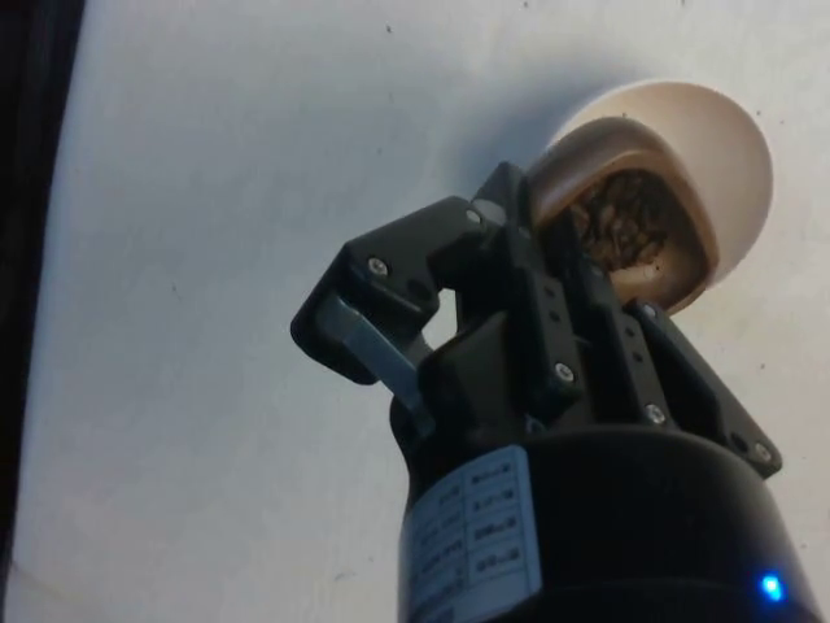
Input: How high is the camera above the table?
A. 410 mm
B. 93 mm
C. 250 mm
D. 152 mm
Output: A
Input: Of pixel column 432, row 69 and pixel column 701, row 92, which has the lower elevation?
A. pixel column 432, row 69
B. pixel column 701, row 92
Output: A
